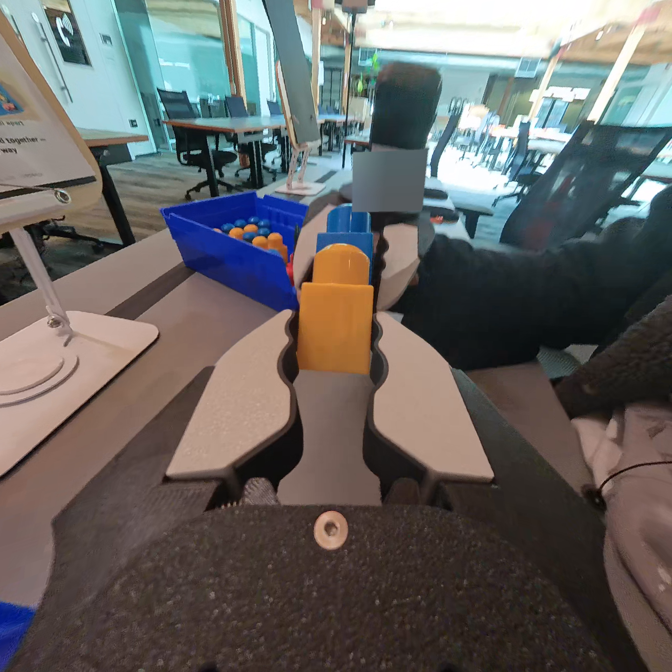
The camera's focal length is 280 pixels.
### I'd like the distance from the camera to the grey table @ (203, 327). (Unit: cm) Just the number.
39.8

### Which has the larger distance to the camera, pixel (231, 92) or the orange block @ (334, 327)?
pixel (231, 92)

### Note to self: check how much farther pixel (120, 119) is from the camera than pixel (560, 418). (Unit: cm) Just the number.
434.5

